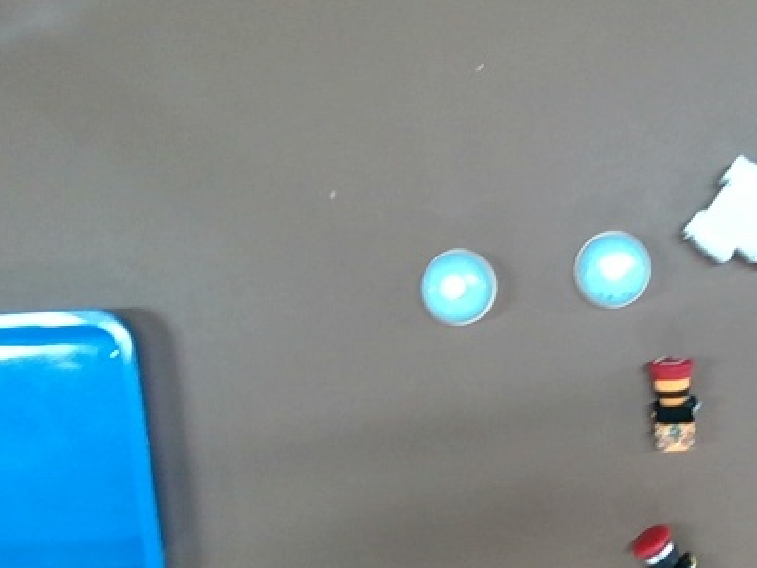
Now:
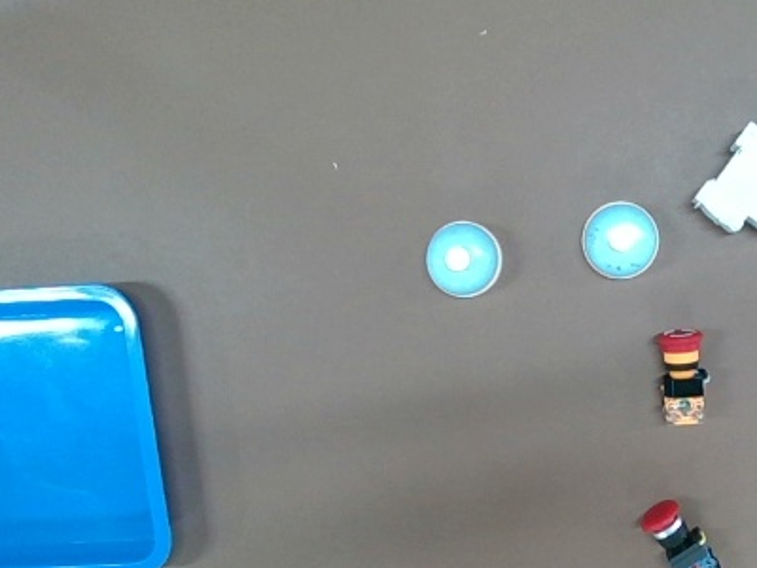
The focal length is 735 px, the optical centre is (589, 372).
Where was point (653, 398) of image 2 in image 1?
[644, 425]
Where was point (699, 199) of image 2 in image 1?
[689, 230]
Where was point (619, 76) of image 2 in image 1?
[612, 111]
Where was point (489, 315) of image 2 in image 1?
[482, 342]
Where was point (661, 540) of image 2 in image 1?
[652, 565]
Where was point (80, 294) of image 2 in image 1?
[77, 319]
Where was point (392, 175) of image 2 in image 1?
[389, 204]
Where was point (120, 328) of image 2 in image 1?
[115, 353]
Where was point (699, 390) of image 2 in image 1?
[689, 417]
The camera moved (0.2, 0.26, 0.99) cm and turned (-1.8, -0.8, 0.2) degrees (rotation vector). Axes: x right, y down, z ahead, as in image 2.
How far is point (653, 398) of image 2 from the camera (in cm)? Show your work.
In image 1: (644, 425)
Lens distortion: small
Without the rotation = (644, 425) rotated by (1.8, 0.8, -0.2) degrees = (654, 402)
Shift in y = 402 − 398 = 4 px, too small to triangulate
Depth by eye ≈ 64.2 cm
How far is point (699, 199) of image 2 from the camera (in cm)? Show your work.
In image 1: (689, 230)
Lens distortion: small
Without the rotation = (689, 230) rotated by (1.8, 0.8, -0.2) degrees = (700, 205)
Shift in y = 205 − 199 = 6 px, too small to triangulate
Depth by eye ≈ 58.3 cm
